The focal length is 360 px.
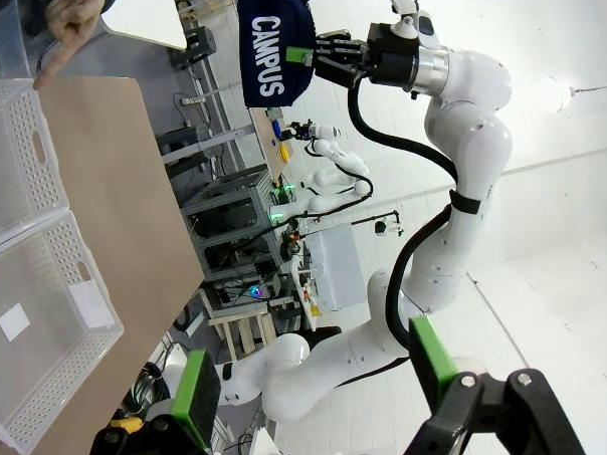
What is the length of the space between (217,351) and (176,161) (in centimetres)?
152.5

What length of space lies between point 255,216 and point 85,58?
1.60 metres

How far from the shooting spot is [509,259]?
441.7 centimetres

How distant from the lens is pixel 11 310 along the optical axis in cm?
37.6

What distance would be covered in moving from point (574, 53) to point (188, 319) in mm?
5104

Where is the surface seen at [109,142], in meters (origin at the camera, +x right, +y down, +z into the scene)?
(-0.420, -0.187, 0.701)

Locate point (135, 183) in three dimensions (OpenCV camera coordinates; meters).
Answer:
(-0.387, -0.103, 0.777)

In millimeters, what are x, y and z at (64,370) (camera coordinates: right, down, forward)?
(-347, 205, 422)

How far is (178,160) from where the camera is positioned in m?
2.42

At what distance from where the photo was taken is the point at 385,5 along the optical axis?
11.535ft

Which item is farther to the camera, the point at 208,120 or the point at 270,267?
the point at 208,120

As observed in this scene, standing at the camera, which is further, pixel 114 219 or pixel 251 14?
pixel 114 219

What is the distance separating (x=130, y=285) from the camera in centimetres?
68.0

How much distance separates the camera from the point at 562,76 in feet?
11.16

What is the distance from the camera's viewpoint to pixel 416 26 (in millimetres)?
449

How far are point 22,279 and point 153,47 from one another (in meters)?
3.19

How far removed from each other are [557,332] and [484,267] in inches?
65.33

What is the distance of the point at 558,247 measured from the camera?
4.17 m

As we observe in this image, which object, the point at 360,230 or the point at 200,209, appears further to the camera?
the point at 360,230

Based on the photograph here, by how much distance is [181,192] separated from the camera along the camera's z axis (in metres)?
2.67

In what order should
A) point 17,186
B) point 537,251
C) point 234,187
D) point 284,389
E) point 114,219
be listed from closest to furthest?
1. point 17,186
2. point 114,219
3. point 284,389
4. point 234,187
5. point 537,251

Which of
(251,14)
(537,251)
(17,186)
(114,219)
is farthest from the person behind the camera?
(537,251)

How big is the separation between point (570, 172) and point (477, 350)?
8.771 ft
